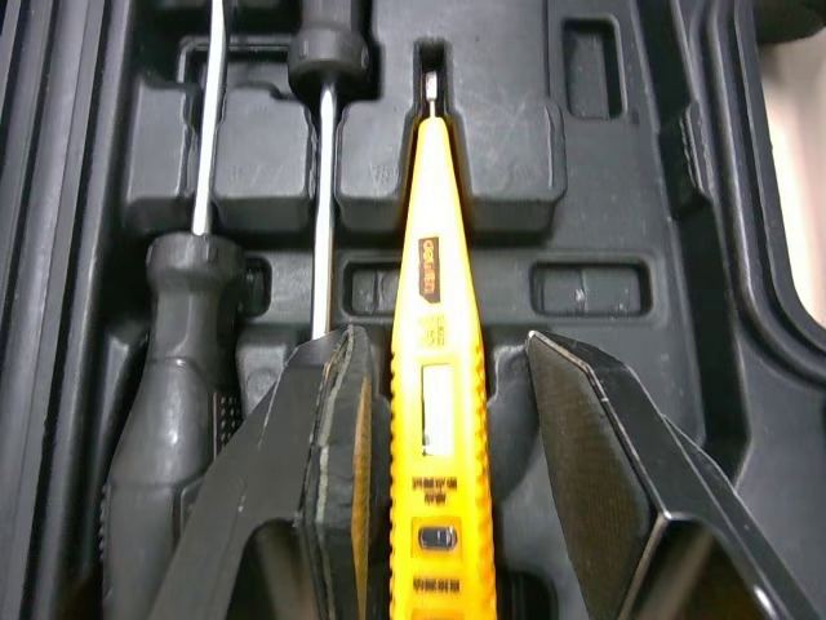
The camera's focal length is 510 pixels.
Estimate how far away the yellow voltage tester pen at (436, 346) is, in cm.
9.6
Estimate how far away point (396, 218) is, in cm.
10.5
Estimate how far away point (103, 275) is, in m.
0.098
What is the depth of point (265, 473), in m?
0.060
